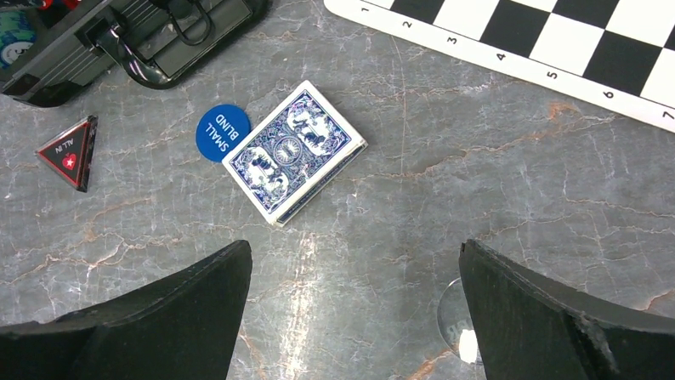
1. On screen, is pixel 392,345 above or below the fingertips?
below
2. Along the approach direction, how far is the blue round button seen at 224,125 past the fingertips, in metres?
approximately 0.156 metres
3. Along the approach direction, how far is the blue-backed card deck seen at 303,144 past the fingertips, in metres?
approximately 0.119 metres
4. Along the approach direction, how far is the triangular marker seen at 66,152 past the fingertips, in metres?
approximately 0.161 metres
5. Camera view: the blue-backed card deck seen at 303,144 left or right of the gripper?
left
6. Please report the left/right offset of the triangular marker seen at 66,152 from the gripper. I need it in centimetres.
left by 26.0 centimetres
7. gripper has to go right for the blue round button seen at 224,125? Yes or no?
no
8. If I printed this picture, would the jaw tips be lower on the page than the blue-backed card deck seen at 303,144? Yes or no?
yes
